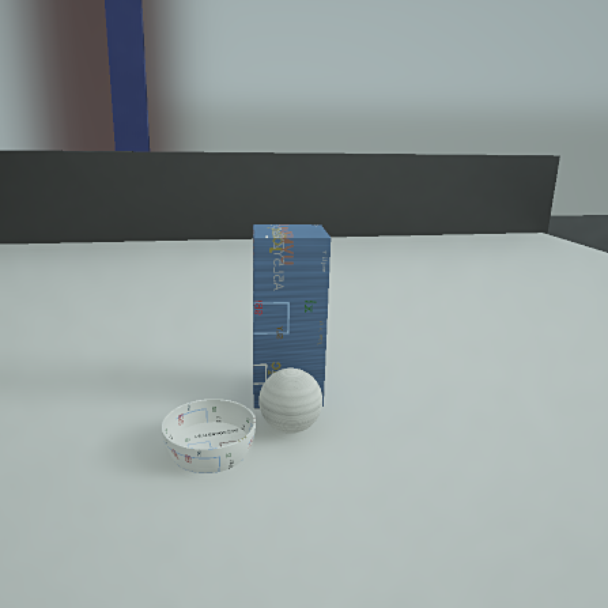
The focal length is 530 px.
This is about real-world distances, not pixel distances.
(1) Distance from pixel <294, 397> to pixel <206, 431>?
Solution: approx. 6.4 cm
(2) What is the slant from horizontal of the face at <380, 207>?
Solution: approx. 90°
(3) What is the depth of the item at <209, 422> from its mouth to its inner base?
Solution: approx. 1.5 cm
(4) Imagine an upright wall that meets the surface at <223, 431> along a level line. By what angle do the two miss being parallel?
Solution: approx. 90°
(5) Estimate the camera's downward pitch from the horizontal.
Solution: approx. 19°
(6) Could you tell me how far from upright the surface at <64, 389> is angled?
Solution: approx. 90°
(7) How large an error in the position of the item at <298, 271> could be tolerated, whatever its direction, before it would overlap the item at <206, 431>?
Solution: approx. 2.8 cm
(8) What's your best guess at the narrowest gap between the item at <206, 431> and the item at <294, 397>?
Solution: approx. 0.7 cm
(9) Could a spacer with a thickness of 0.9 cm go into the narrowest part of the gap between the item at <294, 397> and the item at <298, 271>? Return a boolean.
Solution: false
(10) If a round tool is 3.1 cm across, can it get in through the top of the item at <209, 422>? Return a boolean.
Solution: true
